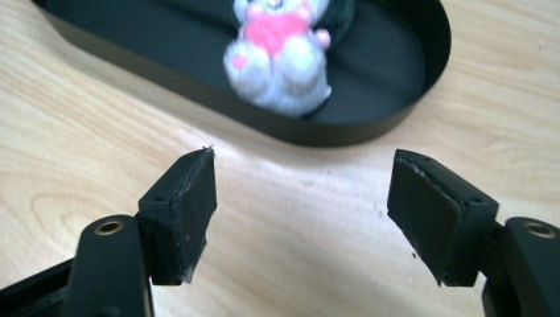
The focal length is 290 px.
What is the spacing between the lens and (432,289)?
143mm

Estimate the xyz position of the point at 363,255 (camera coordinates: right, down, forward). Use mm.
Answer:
(44, 51, 149)

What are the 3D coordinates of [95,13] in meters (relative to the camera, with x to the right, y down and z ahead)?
(-0.135, -0.106, 0.209)

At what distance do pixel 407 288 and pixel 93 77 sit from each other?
22.7cm

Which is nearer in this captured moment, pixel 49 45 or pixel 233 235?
pixel 233 235

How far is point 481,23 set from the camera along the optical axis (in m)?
0.222

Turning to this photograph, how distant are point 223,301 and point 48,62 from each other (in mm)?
194

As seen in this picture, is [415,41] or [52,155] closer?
[52,155]

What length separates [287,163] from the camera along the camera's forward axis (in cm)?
16.8

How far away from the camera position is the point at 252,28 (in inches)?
5.75

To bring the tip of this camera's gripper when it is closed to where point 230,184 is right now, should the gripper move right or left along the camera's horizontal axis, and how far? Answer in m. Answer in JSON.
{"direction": "left", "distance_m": 0.036}

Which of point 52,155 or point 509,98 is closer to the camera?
point 52,155

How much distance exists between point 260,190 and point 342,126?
0.187 feet

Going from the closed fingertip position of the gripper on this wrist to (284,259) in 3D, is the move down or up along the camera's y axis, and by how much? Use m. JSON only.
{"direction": "down", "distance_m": 0.045}

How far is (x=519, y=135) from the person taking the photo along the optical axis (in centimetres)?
18.0

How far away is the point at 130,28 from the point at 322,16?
13.9 centimetres

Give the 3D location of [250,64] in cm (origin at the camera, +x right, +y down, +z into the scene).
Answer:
(-1.4, -4.5, 13.7)

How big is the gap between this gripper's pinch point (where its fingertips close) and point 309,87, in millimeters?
53

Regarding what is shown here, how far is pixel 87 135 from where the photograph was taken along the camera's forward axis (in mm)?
171

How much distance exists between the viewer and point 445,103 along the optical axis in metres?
0.189

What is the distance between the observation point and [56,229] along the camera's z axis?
5.88 inches

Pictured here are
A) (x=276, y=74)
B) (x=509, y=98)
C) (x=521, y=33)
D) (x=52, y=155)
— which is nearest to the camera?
(x=276, y=74)

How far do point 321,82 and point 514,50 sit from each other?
6.70 inches

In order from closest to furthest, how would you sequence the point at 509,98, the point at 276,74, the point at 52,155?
the point at 276,74 → the point at 52,155 → the point at 509,98

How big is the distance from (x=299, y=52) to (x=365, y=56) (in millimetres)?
87

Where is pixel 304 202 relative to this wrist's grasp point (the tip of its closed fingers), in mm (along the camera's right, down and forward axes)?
(5, 18, 47)

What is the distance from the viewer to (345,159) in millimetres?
170
